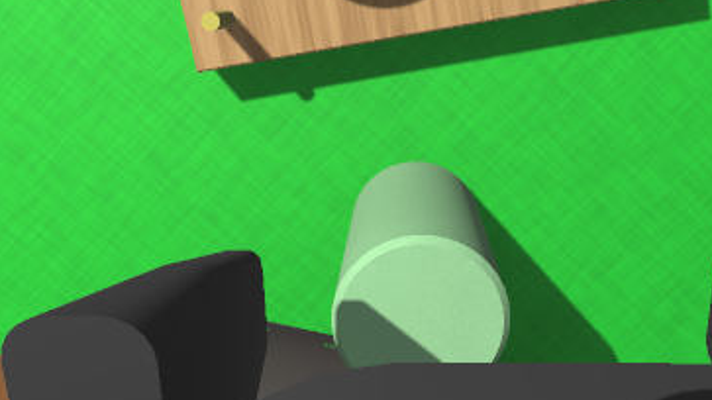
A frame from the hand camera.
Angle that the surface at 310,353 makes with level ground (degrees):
81°
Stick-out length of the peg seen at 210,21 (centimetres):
1.5 cm
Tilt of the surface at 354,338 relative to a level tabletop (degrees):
0°
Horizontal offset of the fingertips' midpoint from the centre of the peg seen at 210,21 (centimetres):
6.7 cm
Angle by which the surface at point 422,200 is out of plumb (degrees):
0°
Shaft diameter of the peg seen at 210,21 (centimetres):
0.4 cm
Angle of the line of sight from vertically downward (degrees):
16°
